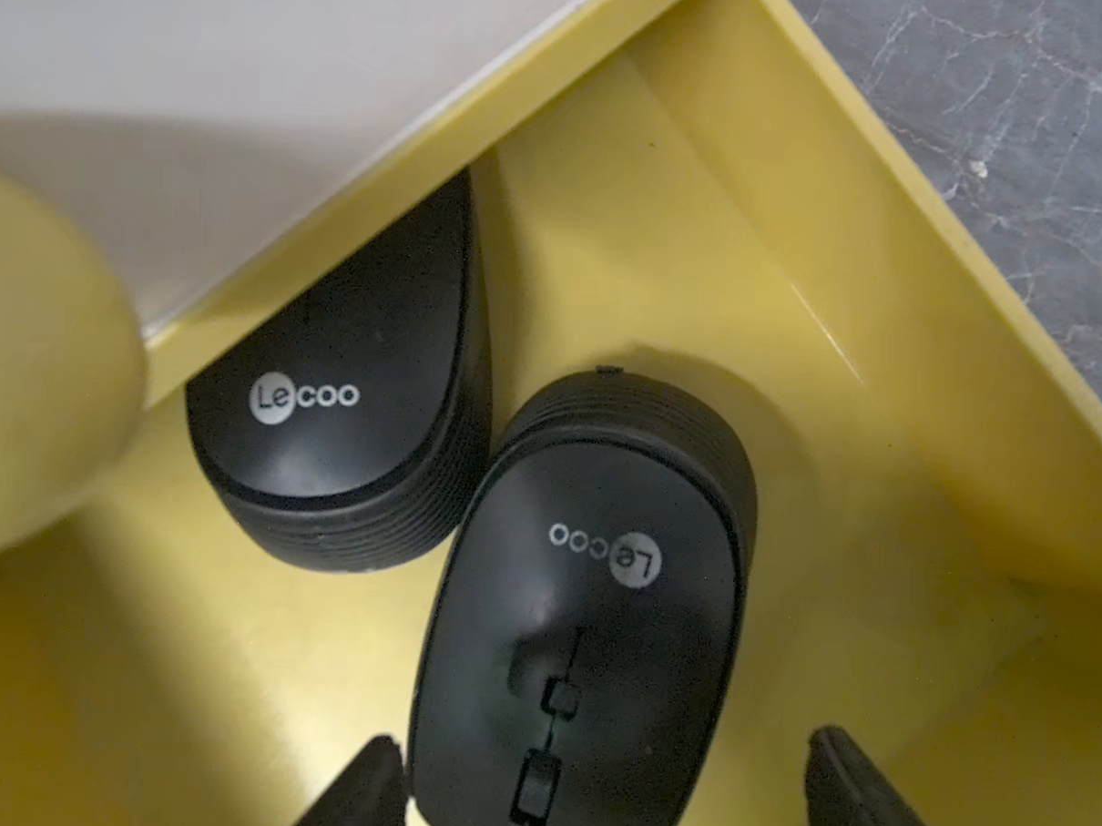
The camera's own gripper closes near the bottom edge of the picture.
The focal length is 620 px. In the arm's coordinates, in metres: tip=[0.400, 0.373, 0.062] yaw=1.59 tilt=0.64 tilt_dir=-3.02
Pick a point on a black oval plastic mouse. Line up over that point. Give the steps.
Black oval plastic mouse: at (589, 608)
Where the gripper would land: (597, 767)
Error right in the picture ≈ -0.002 m
Error up in the picture ≈ 0.023 m
Picture right, in the arm's axes = (cos(yaw), sin(yaw)) = (cos(1.59), sin(1.59)) = (-0.019, 1.000)
Picture up, in the arm's axes = (-sin(yaw), cos(yaw)) = (-1.000, -0.019)
Move = error right × picture right + error up × picture up = -0.002 × (-0.019, 1.000) + 0.023 × (-1.000, -0.019) = (-0.023, -0.002) m
Target = tip + move = (0.400, 0.373) + (-0.023, -0.002) = (0.377, 0.371) m
Distance to move = √((-0.023)² + (-0.002)²) = 0.023 m
Lined up already (within 0.02 m)? 0.023 ≥ 0.02, so no
